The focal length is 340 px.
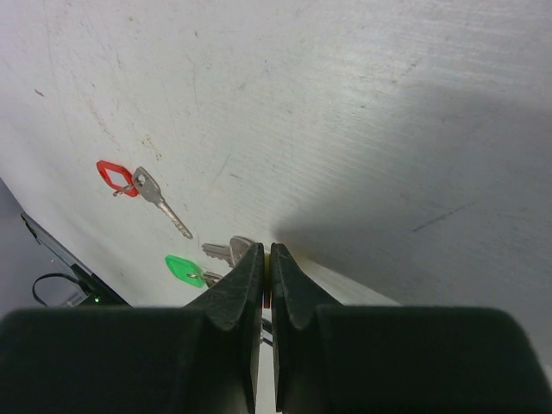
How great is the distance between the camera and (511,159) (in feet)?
0.248

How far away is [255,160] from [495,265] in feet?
0.280

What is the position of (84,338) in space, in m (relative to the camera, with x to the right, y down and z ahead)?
(-0.018, 0.012, 0.031)

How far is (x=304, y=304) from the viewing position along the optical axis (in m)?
0.079

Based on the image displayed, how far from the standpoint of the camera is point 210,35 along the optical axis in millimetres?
109

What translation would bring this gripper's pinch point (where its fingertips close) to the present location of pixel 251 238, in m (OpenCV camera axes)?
(-0.008, -0.003, 0.018)

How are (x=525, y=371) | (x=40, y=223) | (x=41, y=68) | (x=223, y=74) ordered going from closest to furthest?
(x=525, y=371), (x=223, y=74), (x=41, y=68), (x=40, y=223)

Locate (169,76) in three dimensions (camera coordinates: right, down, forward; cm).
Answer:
(-4.2, -5.2, 13.5)

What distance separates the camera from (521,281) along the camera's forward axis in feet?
0.298

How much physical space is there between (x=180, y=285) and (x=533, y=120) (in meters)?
0.270

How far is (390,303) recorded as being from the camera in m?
0.130

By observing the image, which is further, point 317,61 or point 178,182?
point 178,182

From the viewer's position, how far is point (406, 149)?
90 millimetres

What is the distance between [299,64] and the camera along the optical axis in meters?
0.095

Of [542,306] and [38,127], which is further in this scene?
[38,127]

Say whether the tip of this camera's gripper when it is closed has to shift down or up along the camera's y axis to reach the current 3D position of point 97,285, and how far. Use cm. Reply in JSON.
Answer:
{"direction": "down", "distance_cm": 11.3}

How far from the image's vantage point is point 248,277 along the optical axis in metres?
0.098

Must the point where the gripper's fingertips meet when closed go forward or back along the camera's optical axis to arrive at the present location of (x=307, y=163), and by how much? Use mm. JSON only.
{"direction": "back", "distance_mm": 34}

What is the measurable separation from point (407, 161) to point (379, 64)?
0.088 ft

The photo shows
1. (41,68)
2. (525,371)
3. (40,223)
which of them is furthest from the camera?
(40,223)

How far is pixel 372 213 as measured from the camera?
0.361 feet

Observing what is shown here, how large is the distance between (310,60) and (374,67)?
0.019 m

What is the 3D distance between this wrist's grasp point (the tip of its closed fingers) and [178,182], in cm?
6.5

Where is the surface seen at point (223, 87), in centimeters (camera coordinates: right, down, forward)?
(-1.8, -4.2, 11.9)

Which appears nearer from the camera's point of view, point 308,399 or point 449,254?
point 308,399

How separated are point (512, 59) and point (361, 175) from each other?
0.047m

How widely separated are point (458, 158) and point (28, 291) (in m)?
0.940
